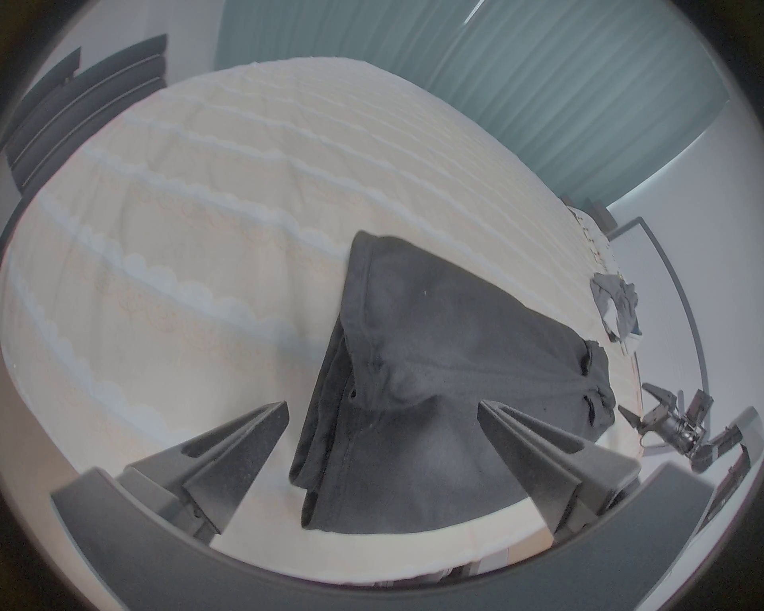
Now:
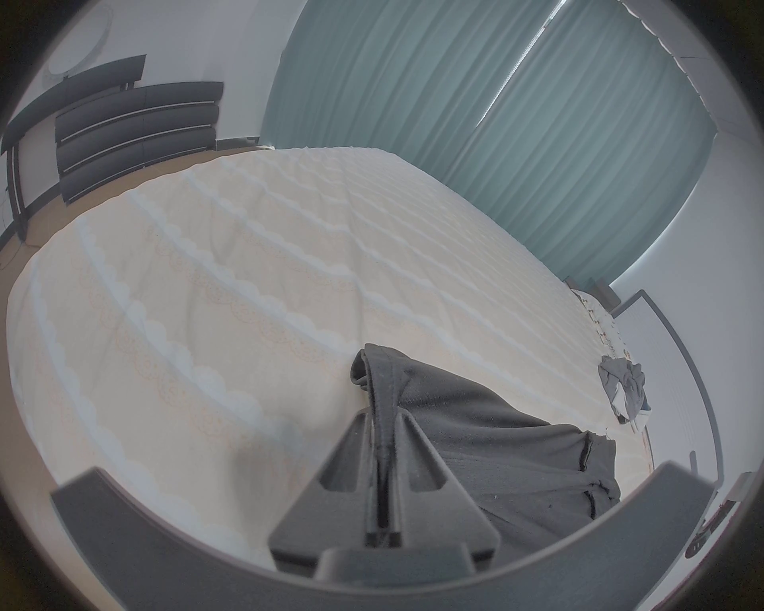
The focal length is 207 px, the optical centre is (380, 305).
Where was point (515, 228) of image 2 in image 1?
[507, 140]
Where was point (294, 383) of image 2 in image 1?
[214, 255]
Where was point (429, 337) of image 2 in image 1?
[380, 209]
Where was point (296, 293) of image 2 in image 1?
[226, 178]
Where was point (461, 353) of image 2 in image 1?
[422, 228]
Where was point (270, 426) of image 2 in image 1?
[187, 297]
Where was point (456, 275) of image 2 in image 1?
[423, 160]
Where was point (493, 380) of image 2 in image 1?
[464, 260]
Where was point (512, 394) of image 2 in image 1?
[489, 278]
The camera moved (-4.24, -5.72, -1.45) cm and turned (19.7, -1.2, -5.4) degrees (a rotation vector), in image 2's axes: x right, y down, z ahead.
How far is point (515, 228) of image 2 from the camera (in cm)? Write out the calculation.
In image 1: (507, 140)
Lens distortion: too large to triangulate
Estimated depth ≈ 130.5 cm
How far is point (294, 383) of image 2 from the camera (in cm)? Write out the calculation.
In image 1: (214, 255)
Lens distortion: too large to triangulate
Estimated depth ≈ 13.2 cm
